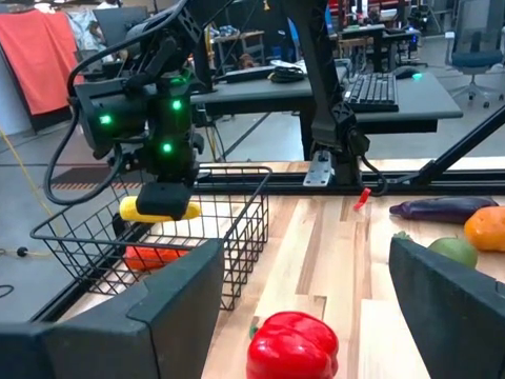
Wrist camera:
Q: Check whether the red pepper at (291, 353) sits less than 0.38 m away from the jaw tips. Return a boolean.
A: True
